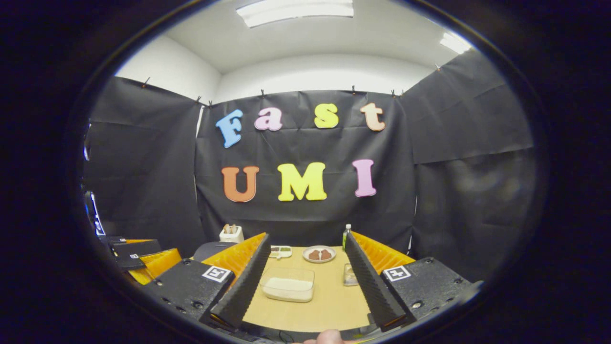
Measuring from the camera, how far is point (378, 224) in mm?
1048

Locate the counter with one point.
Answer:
(329, 300)

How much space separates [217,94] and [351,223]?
2160 millimetres

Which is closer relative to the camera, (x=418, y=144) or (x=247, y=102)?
(x=418, y=144)

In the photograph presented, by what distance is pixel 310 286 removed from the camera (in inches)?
19.77

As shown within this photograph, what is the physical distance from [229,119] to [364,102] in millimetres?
1236

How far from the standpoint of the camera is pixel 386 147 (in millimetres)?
1100

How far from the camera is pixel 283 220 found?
3.589 ft

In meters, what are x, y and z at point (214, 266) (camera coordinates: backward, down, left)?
(-0.067, 0.066, 0.058)

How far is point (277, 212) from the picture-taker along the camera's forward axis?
110.1 centimetres

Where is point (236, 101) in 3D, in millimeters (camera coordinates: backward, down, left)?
(-1193, -794, 669)

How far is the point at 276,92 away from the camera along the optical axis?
48.13 inches

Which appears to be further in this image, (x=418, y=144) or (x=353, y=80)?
(x=353, y=80)

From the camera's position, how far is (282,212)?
110.1 centimetres

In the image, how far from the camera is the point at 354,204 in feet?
3.555

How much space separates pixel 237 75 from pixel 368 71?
1659 mm

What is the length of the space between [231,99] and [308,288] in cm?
180.1

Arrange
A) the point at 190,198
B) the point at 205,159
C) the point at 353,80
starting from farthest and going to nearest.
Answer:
the point at 353,80, the point at 205,159, the point at 190,198
